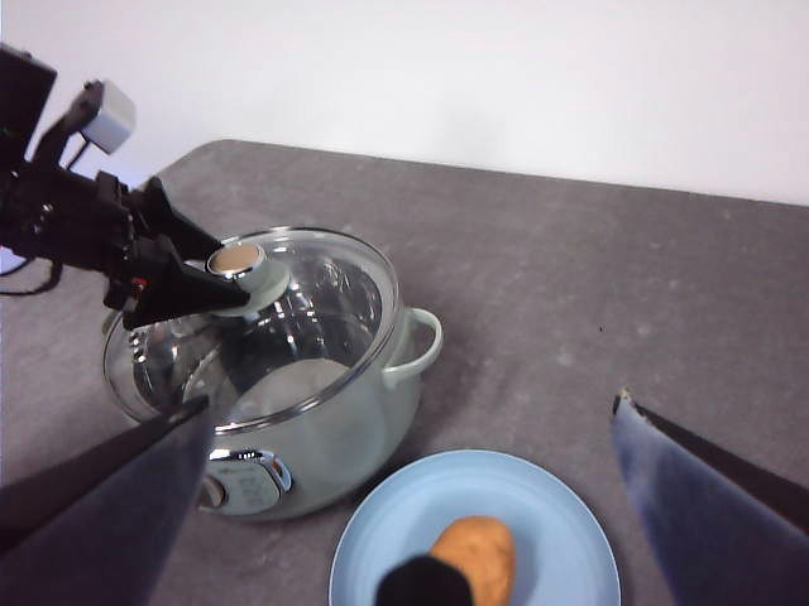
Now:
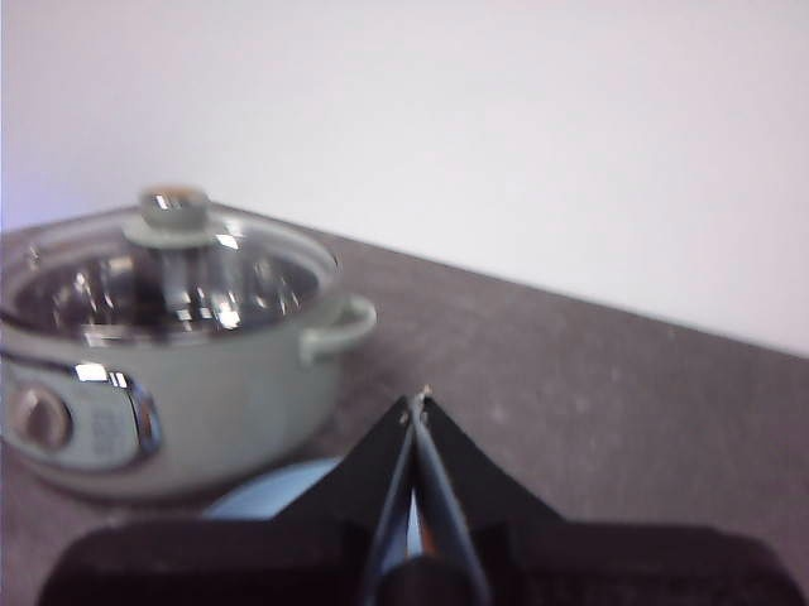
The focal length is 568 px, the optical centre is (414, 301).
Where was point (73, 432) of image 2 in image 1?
[228, 494]
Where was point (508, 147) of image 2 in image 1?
[532, 40]
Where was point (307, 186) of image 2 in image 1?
[328, 112]
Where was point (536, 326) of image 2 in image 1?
[588, 236]
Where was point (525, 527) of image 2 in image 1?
on the gripper
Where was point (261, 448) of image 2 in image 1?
[371, 459]
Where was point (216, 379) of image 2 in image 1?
[325, 431]
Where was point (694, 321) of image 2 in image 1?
[751, 191]
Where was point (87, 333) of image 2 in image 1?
[215, 426]
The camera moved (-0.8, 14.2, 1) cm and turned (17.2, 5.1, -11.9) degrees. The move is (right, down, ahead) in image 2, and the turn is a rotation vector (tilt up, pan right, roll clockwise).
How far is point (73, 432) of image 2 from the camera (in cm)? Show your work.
In image 1: (228, 494)
Lens distortion: small
Corrected for the turn = (228, 494) rotated by (-17.2, -5.1, 11.9) degrees = (71, 664)
Disparity in y = 664 - 432 = 232 px
Pixels from centre = 664 - 301 = 363 px
Depth = (focal length * move down - pixels from centre * move ahead) / disparity = (568 * 14.2 - 363 * 1) / 232 = (8065.6 - 363) / 232 = 7702.6 / 232 = 33.2 cm
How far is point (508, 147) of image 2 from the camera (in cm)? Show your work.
In image 1: (532, 40)
Lens distortion: small
Corrected for the turn = (532, 40) rotated by (-17.2, -5.1, 11.9) degrees = (503, 249)
Disparity in y = 249 - 147 = 102 px
Pixels from centre = 249 - 301 = -52 px
Depth = (focal length * move down - pixels from centre * move ahead) / disparity = (568 * 14.2 - (-52) * 1) / 102 = (8065.6 - (-52)) / 102 = 8117.6 / 102 = 79.6 cm
